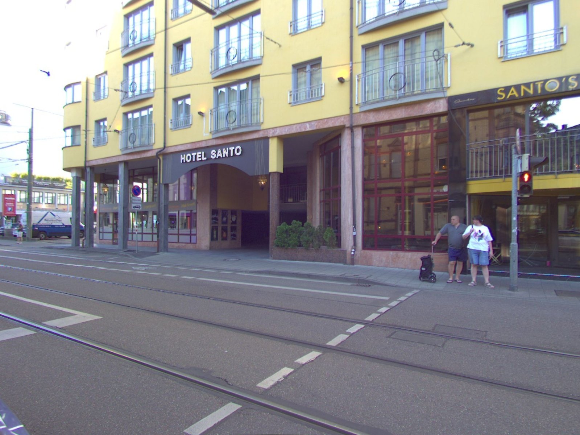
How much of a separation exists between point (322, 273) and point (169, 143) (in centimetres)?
1103

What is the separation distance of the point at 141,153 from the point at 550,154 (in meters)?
17.6

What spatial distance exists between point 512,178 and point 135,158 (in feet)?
57.0

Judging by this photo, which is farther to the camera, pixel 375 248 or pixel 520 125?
pixel 375 248

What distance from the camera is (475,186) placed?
1088cm

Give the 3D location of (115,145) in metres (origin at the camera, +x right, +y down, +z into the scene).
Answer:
(-10.03, -4.03, 20.30)

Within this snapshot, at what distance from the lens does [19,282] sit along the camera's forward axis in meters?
9.34

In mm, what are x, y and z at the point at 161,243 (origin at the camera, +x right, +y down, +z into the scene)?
(-6644, 1323, 18337)

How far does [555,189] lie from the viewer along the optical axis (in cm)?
1054

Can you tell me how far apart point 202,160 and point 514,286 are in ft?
42.6

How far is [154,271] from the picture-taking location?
39.4 feet

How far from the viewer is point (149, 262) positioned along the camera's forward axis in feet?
50.2

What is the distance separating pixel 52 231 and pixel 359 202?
30935 mm

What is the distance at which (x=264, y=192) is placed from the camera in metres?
23.5

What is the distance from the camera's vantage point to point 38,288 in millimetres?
8262

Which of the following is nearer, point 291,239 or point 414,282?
point 414,282

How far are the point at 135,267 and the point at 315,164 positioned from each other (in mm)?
8510

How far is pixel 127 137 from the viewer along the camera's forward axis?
19228 mm

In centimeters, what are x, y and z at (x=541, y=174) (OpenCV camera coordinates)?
(656, -108, 976)

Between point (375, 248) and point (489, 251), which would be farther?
point (375, 248)

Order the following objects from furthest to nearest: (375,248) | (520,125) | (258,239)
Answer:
(258,239), (375,248), (520,125)

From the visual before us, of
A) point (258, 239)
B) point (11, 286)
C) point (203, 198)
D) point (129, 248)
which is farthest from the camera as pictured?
point (258, 239)

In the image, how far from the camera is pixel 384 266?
12.3 metres
